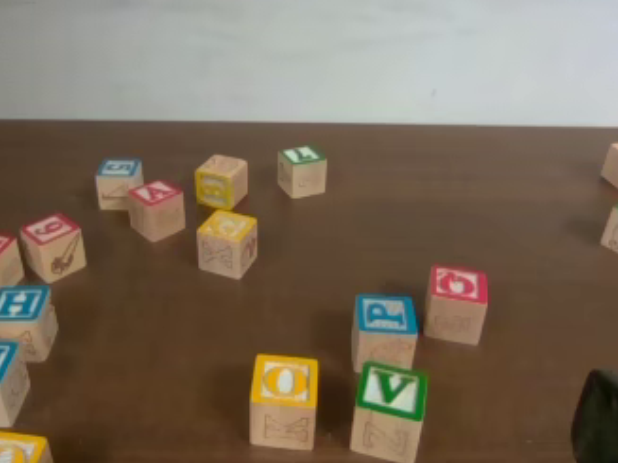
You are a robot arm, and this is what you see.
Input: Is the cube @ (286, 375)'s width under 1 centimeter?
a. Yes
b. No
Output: b. No
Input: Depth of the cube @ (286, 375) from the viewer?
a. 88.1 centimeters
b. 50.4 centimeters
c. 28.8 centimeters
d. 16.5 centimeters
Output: c. 28.8 centimeters
